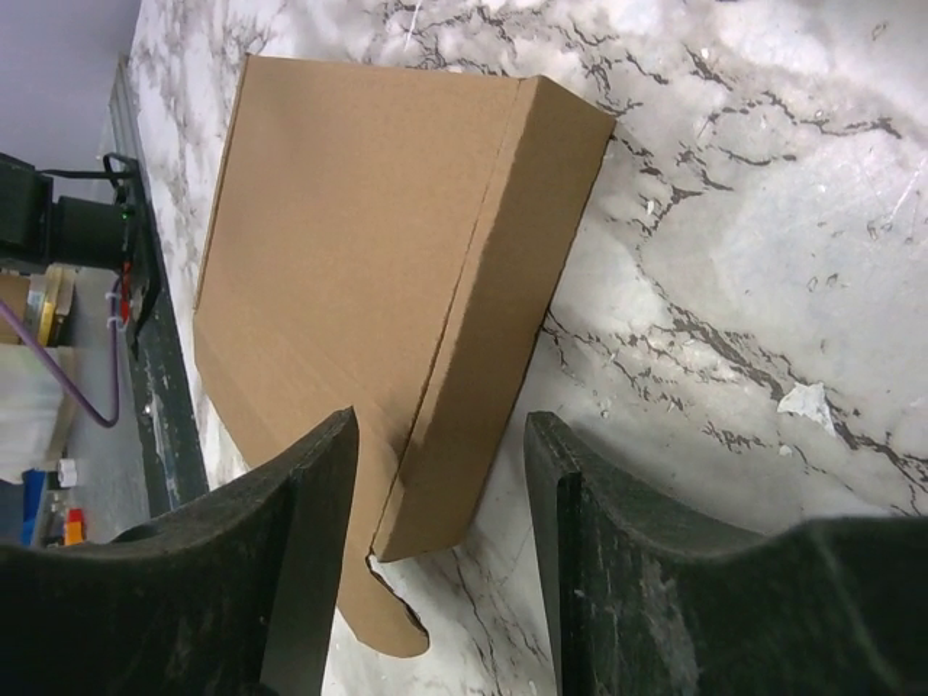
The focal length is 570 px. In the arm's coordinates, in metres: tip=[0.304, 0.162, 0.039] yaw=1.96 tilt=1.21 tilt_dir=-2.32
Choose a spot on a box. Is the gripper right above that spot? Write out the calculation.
Box: at (398, 209)
Where the gripper would land: (441, 420)
Gap right in the image ≈ -0.011 m
Gap up in the image ≈ 0.058 m
Image right, in the arm's axes = (cos(yaw), sin(yaw)) = (cos(1.96), sin(1.96)) = (-0.379, 0.925)
Image up, in the arm's axes = (-sin(yaw), cos(yaw)) = (-0.925, -0.379)
Move = gap right × image right + gap up × image up = -0.011 × (-0.379, 0.925) + 0.058 × (-0.925, -0.379) = (-0.049, -0.032) m
New position = tip + move = (0.304, 0.162) + (-0.049, -0.032) = (0.255, 0.130) m
Distance to move = √((-0.049)² + (-0.032)²) = 0.059 m
Lined up (within 0.02 m)? 0.059 ≥ 0.02, so no
